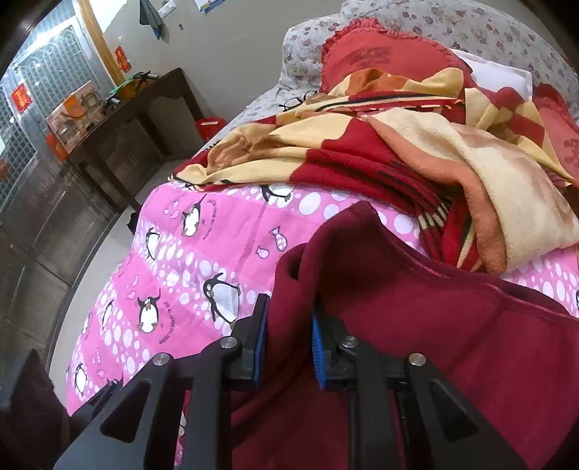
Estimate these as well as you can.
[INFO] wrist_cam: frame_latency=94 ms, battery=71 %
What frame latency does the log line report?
The frame latency is 94 ms.
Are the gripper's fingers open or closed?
The gripper is open, with a gap between its fingers.
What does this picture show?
A black gripper reaches toward dark red fabric on a bed with pink penguin-print bedding, a red and yellow striped blanket and cushions behind it.
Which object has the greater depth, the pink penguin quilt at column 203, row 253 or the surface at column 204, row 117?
The surface at column 204, row 117.
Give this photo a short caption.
Black gripper over a bed with dark red fabric
